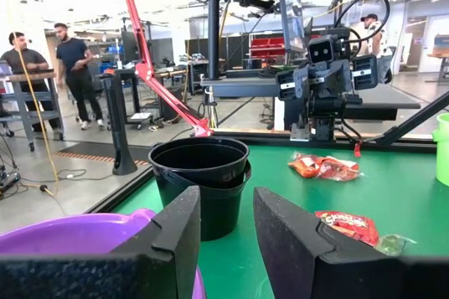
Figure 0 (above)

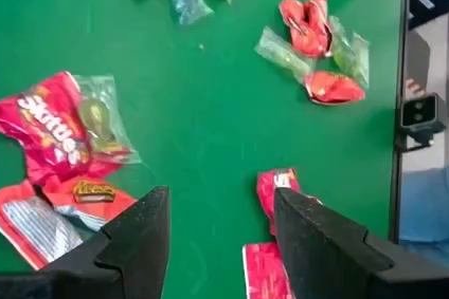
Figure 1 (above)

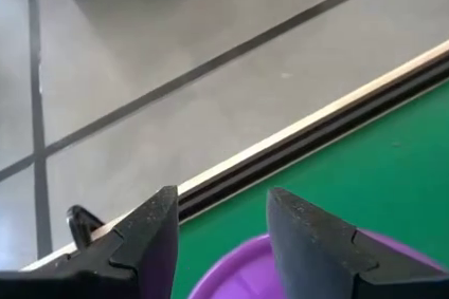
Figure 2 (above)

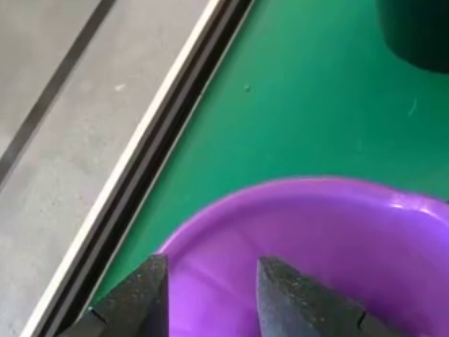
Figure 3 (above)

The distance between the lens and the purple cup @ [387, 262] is 21.1 cm.
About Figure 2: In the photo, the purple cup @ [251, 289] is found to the right of the gripper.
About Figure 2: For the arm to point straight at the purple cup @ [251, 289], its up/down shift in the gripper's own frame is 11.3 cm down.
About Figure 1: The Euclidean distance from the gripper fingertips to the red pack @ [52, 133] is 16.7 cm.
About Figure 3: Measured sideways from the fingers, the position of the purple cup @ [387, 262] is 9.3 cm right.
